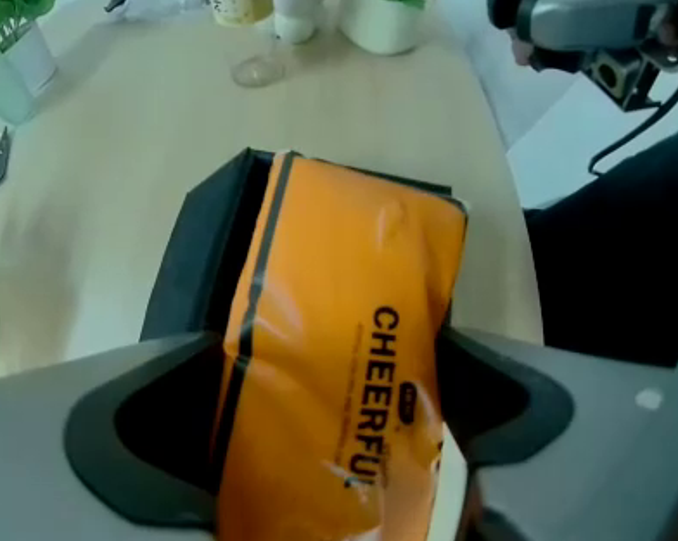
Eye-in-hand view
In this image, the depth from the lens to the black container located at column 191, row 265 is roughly 13.1 centimeters.
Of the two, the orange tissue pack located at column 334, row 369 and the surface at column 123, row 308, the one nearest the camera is the orange tissue pack located at column 334, row 369.
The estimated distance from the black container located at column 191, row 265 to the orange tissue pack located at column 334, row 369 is 9.9 centimeters.
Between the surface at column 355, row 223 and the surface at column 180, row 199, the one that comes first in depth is the surface at column 355, row 223.
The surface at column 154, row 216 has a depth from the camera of 21.1 centimeters.
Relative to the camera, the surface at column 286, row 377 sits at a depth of 7.6 centimeters.
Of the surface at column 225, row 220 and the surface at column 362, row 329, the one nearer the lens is the surface at column 362, row 329.
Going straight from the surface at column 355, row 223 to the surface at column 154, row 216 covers 21.8 centimeters.
